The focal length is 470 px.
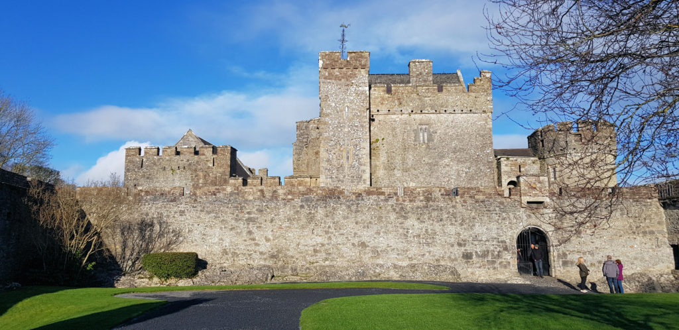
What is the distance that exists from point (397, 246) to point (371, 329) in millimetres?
11892

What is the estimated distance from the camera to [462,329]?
901 centimetres

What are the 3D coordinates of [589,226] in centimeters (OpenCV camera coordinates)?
(1105, 274, 2095)

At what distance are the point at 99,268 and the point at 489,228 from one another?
1736 cm

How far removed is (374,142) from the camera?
28.6 metres

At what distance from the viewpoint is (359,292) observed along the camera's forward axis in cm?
1562

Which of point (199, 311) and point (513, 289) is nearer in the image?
point (199, 311)

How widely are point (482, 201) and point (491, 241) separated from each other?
1.81m

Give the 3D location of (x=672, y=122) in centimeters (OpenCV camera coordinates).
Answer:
(466, -60, 664)

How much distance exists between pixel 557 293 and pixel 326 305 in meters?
8.35

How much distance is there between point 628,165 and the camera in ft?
21.5

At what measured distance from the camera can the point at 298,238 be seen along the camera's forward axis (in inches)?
834

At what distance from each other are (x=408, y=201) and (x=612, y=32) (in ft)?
49.8

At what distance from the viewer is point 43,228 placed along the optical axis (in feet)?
63.3

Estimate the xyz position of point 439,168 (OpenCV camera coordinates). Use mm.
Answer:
(5947, 216, 28109)

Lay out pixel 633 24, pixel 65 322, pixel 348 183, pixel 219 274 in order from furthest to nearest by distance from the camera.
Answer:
pixel 348 183 → pixel 219 274 → pixel 65 322 → pixel 633 24

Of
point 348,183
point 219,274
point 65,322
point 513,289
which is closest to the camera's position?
point 65,322

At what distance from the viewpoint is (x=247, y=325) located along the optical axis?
1033 centimetres

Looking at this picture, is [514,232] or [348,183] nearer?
[514,232]

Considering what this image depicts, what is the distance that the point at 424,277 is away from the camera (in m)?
19.9

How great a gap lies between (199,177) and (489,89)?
18.1 metres

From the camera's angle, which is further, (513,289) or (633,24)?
(513,289)

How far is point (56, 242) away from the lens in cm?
1942
